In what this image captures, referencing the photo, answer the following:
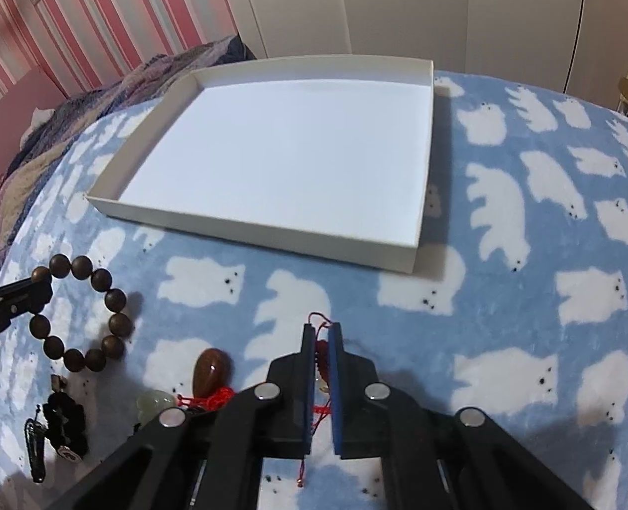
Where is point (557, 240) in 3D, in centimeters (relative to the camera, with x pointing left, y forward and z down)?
(-18.6, 18.1, -1.1)

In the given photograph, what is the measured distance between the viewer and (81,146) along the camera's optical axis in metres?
0.422

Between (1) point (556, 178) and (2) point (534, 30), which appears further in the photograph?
(2) point (534, 30)

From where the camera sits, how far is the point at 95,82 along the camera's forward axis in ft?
5.635

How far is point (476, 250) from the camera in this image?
0.194 meters

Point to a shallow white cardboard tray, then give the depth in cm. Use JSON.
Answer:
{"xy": [239, 231], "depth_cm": 21.4}

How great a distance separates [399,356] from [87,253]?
1.068ft

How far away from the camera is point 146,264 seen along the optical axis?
0.806ft

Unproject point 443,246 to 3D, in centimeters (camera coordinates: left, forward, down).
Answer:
(-9.1, 20.1, -0.6)

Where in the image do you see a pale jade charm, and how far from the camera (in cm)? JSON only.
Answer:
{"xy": [154, 403], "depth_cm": 17.6}

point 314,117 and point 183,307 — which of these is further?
point 314,117

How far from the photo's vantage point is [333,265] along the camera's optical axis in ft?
0.690

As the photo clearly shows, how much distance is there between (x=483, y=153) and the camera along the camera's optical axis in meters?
0.234

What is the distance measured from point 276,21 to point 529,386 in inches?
45.87

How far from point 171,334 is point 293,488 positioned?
139 millimetres

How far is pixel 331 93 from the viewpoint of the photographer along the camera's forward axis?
0.313 m

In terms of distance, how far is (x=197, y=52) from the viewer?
1181 mm

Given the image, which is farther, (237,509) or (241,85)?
(241,85)

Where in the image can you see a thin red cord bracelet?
(321, 358)

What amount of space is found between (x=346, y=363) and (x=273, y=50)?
117.9 centimetres
